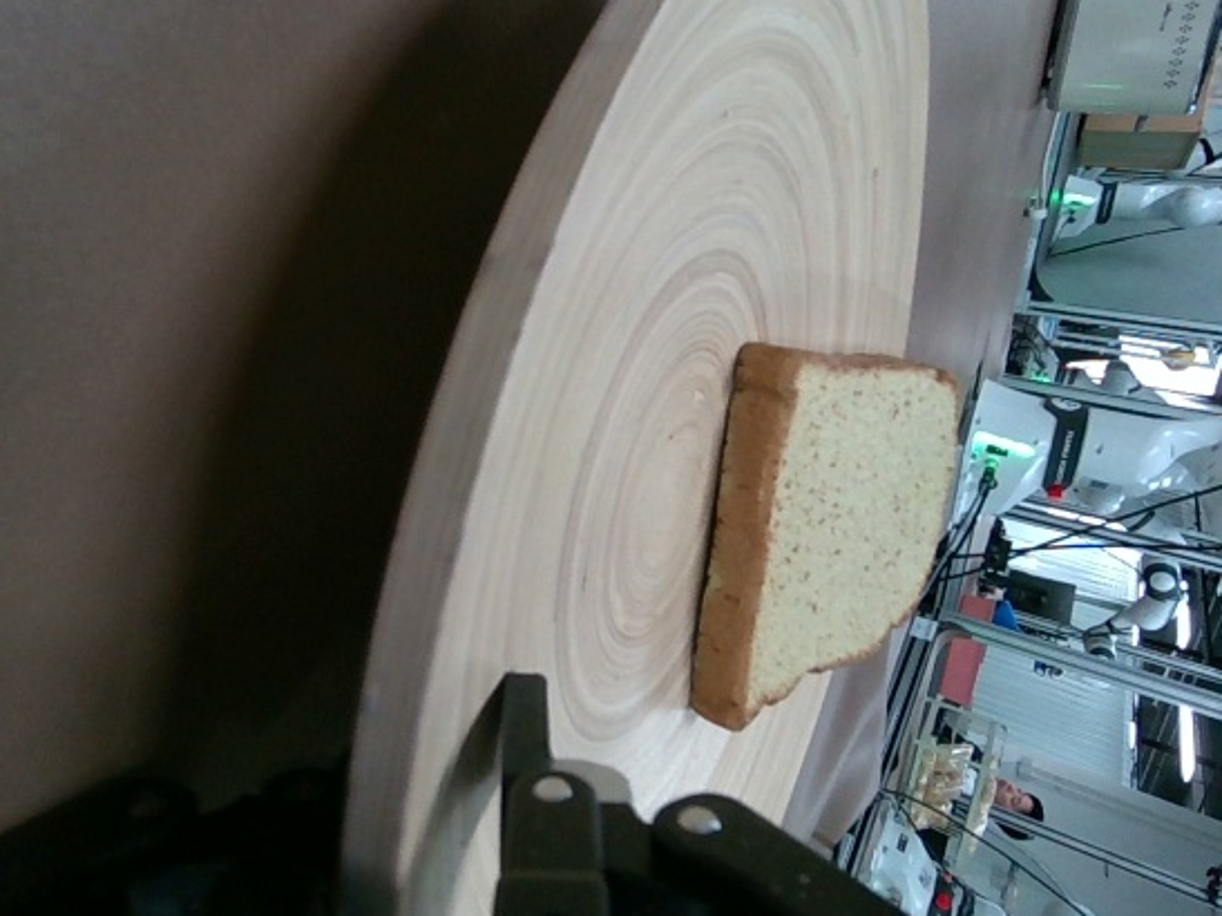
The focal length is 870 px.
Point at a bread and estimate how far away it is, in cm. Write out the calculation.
Pixel: (836, 454)
Edge pixels: (808, 671), (853, 357)
Size in pixels = √((853 − 808)² + (671 − 357)²) = 317 px
Physical size ≈ 10.0 cm
Depth = focal length × physical size ÷ size in pixels = 870 × 10.0 ÷ 317 = 27.4 cm
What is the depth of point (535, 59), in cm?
15.5
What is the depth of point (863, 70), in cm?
22.3
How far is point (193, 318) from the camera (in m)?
0.104
